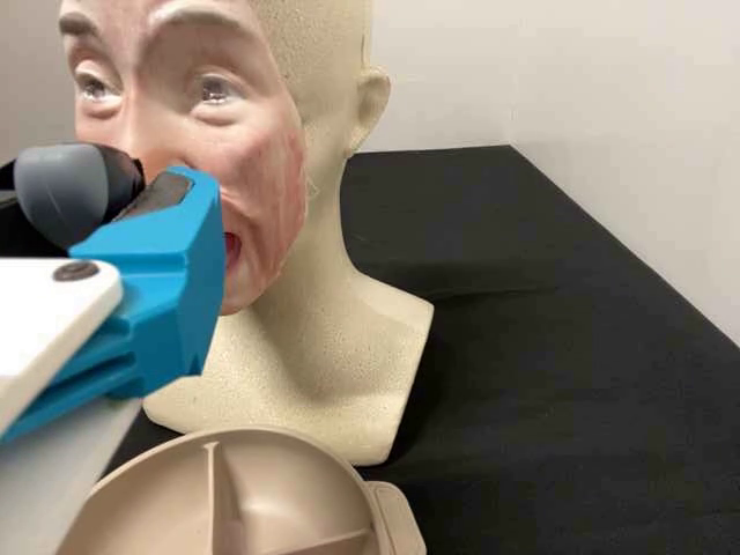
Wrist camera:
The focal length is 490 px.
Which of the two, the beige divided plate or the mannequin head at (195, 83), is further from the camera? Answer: the beige divided plate
